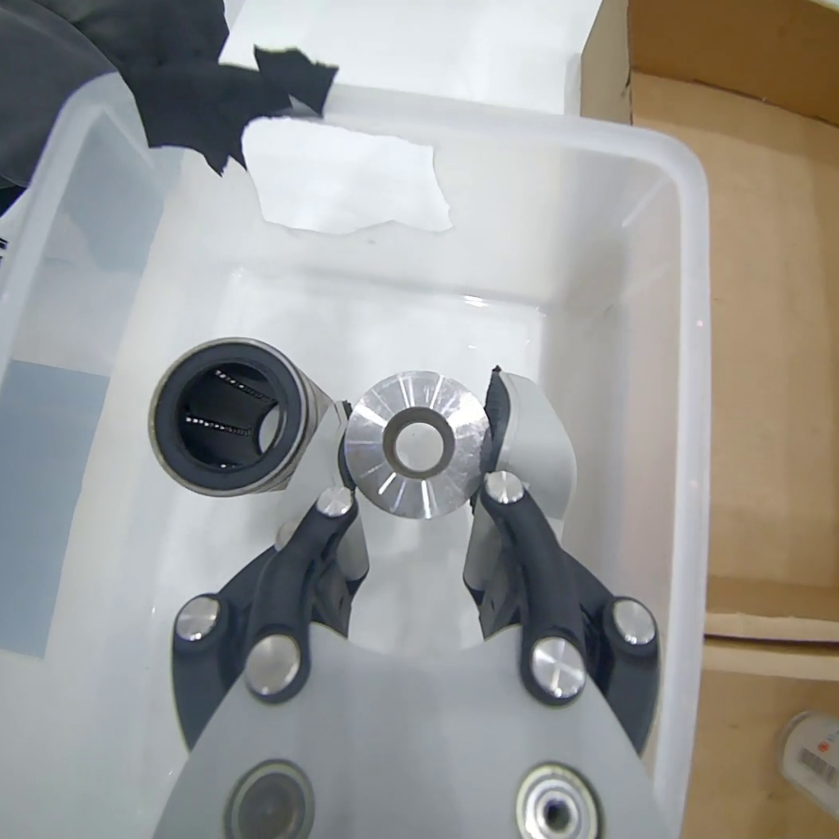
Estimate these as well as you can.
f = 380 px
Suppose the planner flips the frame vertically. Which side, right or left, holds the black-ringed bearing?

Left.

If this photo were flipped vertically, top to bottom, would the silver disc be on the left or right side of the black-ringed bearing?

Right.

